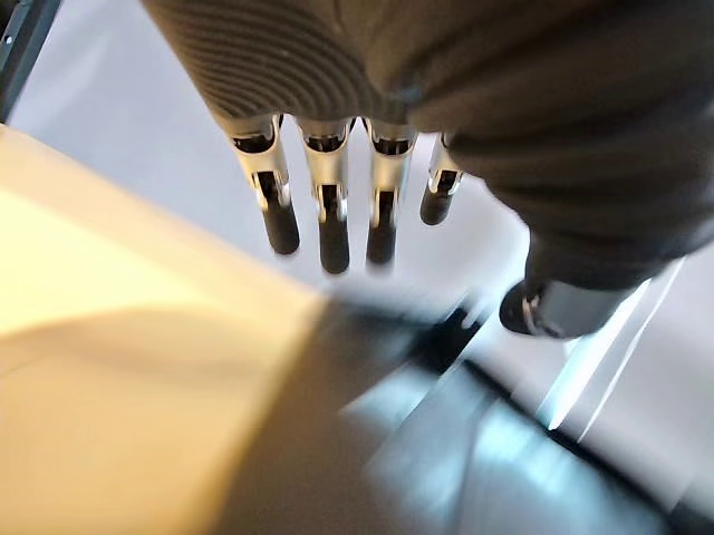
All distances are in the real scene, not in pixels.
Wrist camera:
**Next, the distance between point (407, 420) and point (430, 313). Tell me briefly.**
I'd say 0.037 m.

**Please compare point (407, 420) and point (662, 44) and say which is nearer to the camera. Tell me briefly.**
Should be point (662, 44).

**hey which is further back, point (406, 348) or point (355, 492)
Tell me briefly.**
Point (406, 348), I'd say.

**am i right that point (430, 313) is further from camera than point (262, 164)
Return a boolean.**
True

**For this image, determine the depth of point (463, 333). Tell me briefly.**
I'd say 0.116 m.

